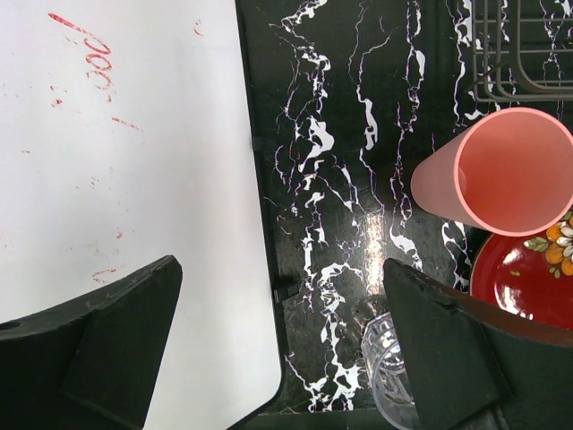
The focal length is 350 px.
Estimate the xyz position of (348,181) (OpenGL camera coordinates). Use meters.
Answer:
(0.063, 0.038, -0.364)

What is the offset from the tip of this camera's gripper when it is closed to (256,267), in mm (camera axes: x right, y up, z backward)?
(-27, -27, -179)

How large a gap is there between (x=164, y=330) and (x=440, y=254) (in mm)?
313

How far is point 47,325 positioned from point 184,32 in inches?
11.20

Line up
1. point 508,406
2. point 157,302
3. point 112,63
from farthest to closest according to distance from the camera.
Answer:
point 112,63 > point 157,302 > point 508,406

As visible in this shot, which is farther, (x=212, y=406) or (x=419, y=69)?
(x=419, y=69)

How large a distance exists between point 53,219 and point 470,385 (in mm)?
226

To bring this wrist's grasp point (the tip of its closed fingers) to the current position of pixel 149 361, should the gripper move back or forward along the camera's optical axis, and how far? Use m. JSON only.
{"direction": "back", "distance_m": 0.034}

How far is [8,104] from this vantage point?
0.643ft

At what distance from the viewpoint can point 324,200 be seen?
1.195 ft

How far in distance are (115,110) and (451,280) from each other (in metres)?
0.348

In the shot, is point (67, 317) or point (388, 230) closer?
point (67, 317)

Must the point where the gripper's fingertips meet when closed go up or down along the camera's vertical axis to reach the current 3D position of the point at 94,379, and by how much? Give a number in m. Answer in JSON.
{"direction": "down", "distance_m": 0.019}

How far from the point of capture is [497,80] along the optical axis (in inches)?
11.06

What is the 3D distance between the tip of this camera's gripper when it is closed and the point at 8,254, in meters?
0.157

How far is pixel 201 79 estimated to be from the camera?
299 mm

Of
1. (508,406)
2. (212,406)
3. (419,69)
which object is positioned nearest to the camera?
(508,406)

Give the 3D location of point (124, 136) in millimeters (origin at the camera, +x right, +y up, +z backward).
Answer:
(-115, 58, -245)

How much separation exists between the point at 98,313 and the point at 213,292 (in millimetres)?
211

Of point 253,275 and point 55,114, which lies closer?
point 55,114

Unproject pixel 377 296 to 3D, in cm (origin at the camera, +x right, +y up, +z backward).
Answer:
(9.4, -8.2, -36.6)

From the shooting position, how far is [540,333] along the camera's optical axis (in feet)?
0.230

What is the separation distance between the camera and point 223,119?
314 mm

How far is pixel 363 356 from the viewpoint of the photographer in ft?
1.135

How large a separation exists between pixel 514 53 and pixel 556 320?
27.4 cm

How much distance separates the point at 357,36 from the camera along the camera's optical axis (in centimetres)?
36.0

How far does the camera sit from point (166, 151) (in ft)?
0.882
